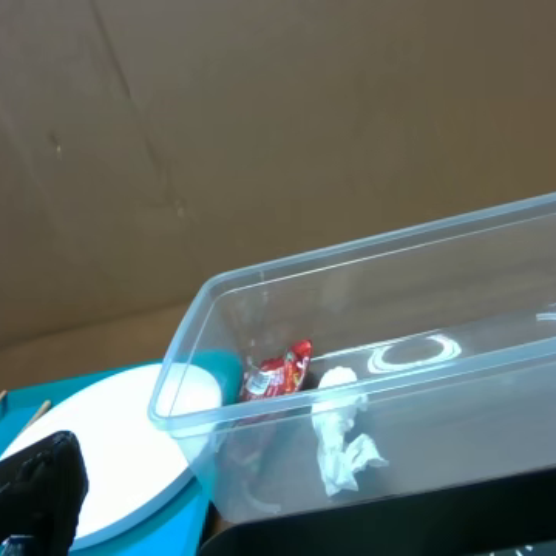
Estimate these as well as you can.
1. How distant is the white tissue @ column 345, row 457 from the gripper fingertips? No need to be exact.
21 cm
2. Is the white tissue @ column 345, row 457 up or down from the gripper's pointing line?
down
